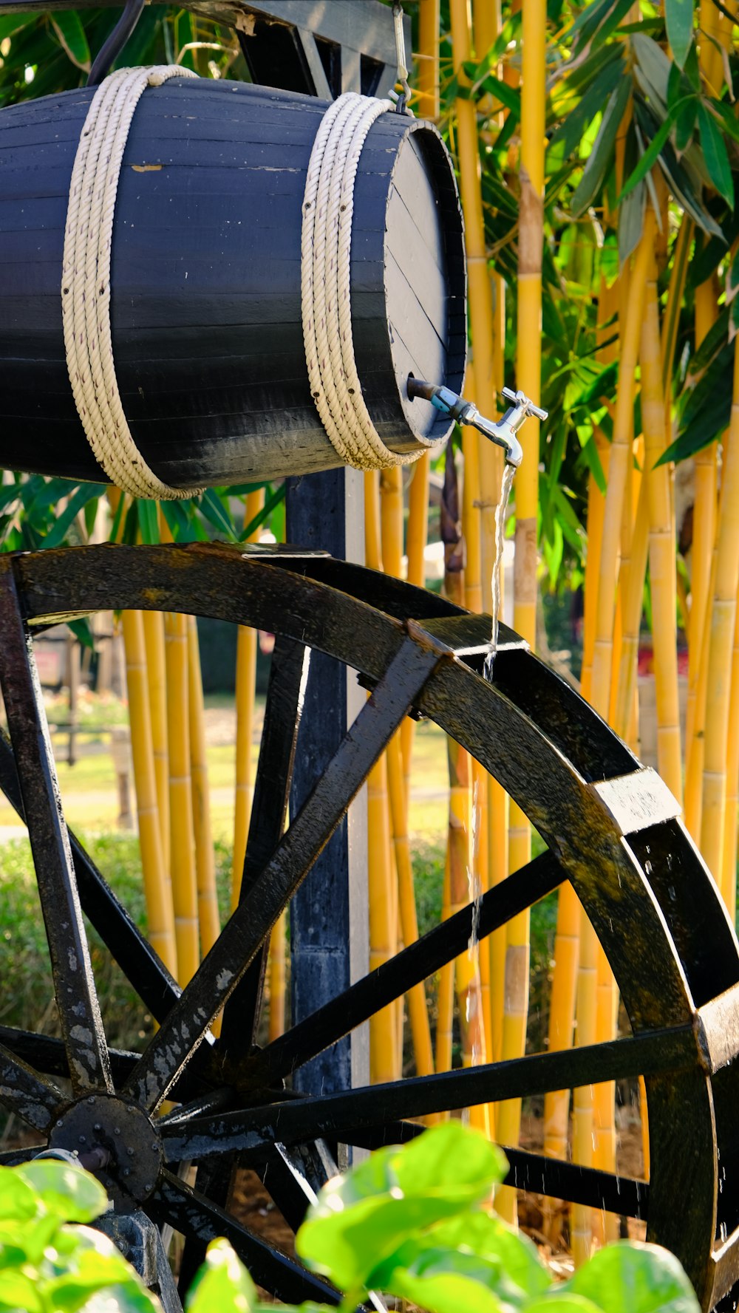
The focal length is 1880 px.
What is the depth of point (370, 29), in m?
3.037
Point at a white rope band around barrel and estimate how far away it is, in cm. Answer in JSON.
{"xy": [97, 277], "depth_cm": 240.9}
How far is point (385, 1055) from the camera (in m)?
3.461
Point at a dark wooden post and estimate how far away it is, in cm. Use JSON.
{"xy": [346, 853], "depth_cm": 311.9}
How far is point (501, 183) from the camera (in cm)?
356.6
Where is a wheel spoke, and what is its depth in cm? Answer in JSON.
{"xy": [432, 1095], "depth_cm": 257.3}
